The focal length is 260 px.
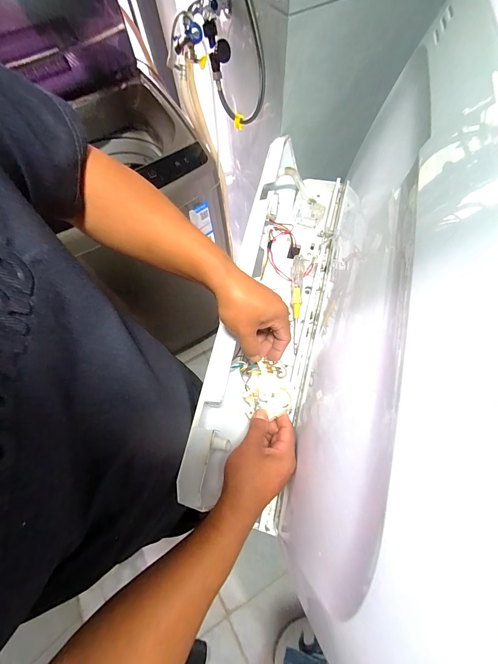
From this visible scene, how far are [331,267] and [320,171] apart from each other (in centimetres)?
39.1

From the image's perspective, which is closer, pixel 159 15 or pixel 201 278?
pixel 201 278

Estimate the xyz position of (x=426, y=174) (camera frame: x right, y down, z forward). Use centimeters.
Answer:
(44.5, -39.5, 65.3)

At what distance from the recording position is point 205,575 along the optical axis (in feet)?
0.811

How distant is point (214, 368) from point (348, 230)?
1.517 ft

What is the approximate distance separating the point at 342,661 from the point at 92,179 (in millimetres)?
422

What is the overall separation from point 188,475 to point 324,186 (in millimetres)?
655

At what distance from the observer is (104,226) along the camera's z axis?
0.941 feet

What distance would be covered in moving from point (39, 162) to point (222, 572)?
407 millimetres

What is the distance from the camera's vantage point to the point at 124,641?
214mm

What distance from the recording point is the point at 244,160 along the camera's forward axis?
0.811m

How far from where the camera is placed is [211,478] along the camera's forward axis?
0.395 m

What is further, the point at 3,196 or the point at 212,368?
the point at 212,368

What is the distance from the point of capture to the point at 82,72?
2.320 ft

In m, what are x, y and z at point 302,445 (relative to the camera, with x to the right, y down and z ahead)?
(0.075, 0.158, 0.364)

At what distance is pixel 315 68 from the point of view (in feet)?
1.738

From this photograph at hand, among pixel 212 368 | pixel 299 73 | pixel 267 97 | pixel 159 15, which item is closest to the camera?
pixel 212 368

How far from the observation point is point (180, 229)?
296 mm

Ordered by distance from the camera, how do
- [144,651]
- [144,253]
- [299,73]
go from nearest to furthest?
1. [144,651]
2. [144,253]
3. [299,73]

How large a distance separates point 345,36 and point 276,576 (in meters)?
1.512

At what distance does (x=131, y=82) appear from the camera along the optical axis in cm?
73.9

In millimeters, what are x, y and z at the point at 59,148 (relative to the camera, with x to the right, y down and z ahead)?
(-170, -165, 233)

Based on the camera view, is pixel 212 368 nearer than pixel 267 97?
Yes
